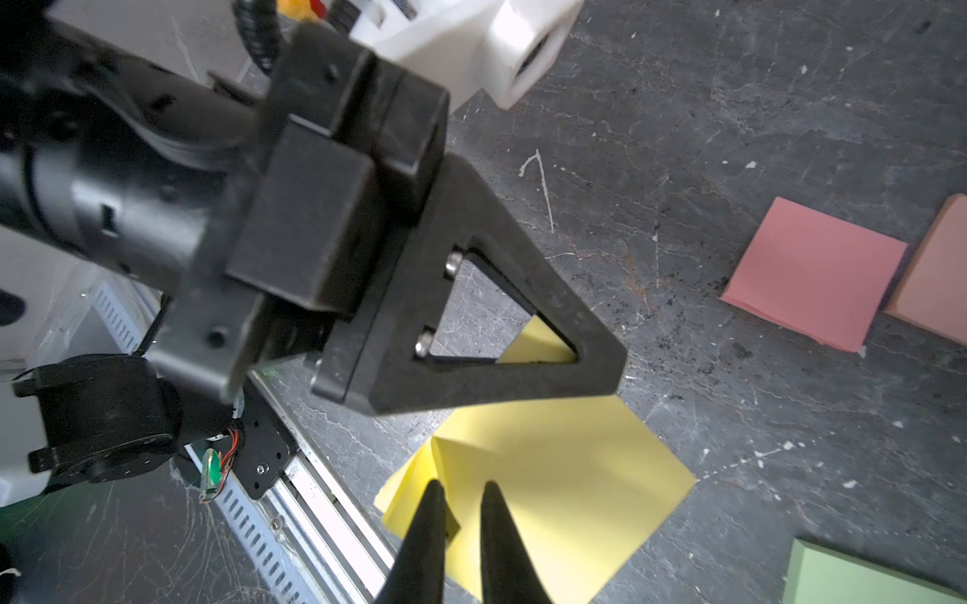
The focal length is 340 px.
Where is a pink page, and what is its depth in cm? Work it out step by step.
Location: (817, 267)
Edge pixels: (789, 328), (836, 218)
Size in the image = √((836 - 789)² + (328 - 218)²) = 120 px
Physical size ≈ 7.7 cm
Depth = focal length × physical size / size in the image = 340 × 7.7 / 120 = 21.8 cm
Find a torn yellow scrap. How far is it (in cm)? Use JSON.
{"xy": [592, 481], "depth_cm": 11.1}
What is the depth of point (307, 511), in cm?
33.3
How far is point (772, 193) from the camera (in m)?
0.242
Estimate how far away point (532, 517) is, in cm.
10.8
